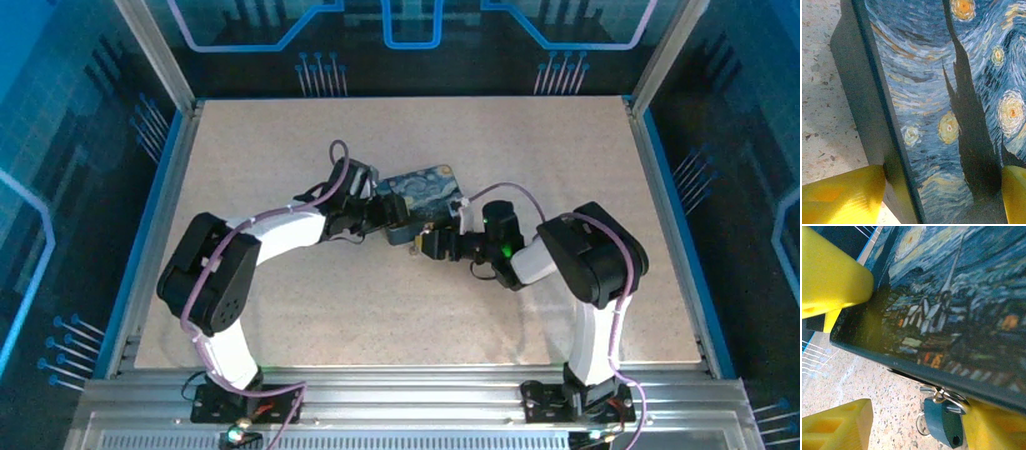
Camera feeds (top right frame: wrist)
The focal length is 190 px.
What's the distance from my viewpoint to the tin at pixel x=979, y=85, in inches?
The distance between the lens and the tin at pixel x=979, y=85 is 3.2 inches.
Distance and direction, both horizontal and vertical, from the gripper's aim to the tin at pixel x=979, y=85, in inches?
Pointing the fingers straight at the tin at pixel x=979, y=85 calls for a shift of 0.6 inches right and 1.7 inches up.
